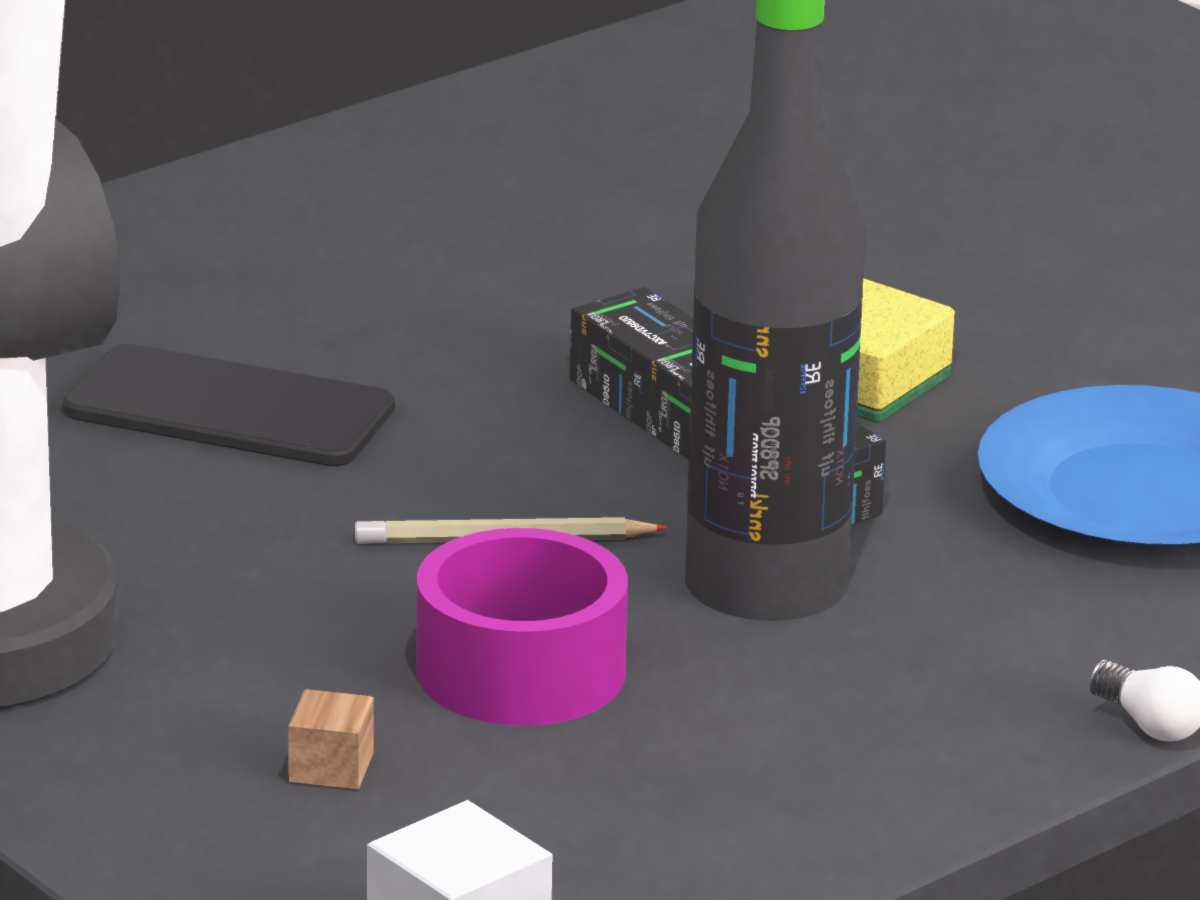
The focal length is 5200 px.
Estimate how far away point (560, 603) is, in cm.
235.8
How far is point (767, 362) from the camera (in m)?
2.318
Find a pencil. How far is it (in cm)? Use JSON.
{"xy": [467, 527], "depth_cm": 243.4}
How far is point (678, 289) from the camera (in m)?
2.682
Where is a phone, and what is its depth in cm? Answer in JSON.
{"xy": [230, 404], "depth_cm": 254.1}
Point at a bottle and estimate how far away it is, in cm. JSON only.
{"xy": [776, 345], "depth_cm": 231.4}
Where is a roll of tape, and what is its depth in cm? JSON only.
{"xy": [521, 626], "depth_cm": 227.5}
